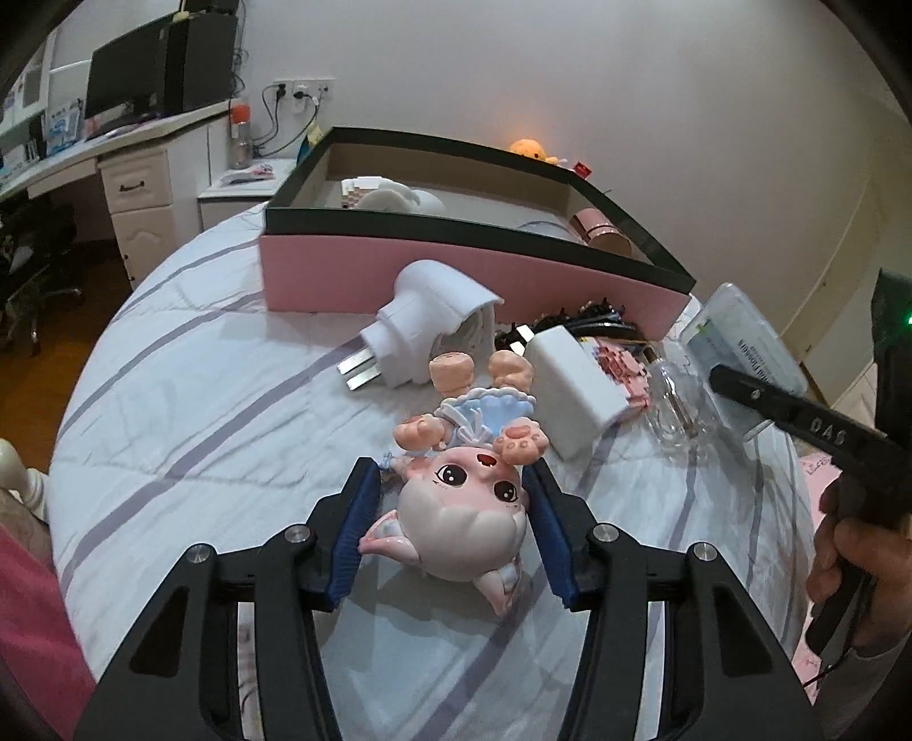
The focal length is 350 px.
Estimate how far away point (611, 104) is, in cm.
98.3
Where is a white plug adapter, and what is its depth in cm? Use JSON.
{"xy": [422, 320], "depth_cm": 13.9}
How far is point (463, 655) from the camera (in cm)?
8.7
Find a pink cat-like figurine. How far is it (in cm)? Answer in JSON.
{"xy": [462, 508], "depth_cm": 8.7}
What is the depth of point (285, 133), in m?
1.02
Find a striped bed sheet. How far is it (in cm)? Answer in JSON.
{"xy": [200, 434], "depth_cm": 11.5}
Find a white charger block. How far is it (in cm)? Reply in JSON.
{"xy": [576, 382], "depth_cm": 13.6}
